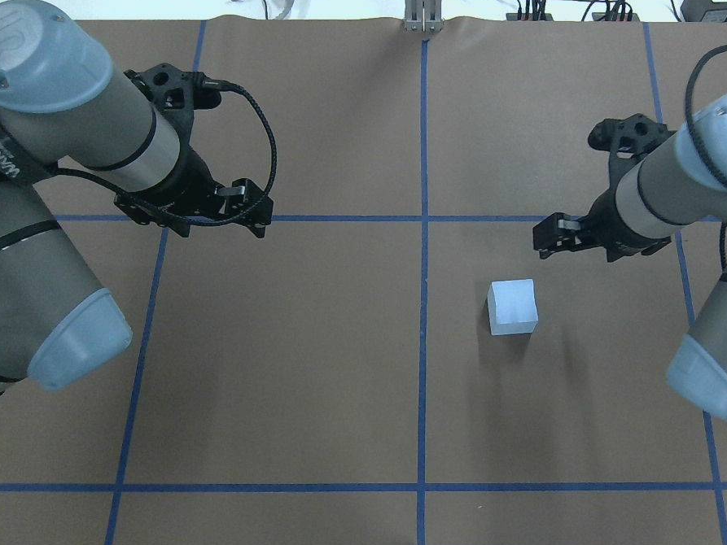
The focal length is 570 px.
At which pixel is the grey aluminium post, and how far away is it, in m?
(422, 13), 0.991 m
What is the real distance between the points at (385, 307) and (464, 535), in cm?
33.1
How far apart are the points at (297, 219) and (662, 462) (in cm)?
64.1
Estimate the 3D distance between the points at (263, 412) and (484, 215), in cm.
44.3
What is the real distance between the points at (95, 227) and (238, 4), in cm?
59.8
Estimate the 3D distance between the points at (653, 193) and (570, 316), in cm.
36.0
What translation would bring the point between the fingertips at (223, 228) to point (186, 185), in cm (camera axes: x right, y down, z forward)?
2.3, -2.5, -15.0
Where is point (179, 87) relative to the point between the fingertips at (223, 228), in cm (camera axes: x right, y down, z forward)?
1.2, -11.8, -14.0
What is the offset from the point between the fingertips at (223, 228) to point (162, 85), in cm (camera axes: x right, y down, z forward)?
-0.4, -11.9, -14.0
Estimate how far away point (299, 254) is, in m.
0.876
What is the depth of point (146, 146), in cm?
45.8
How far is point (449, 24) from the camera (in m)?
1.033
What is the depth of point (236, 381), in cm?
80.2
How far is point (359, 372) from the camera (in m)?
0.815
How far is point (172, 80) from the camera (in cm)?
53.1
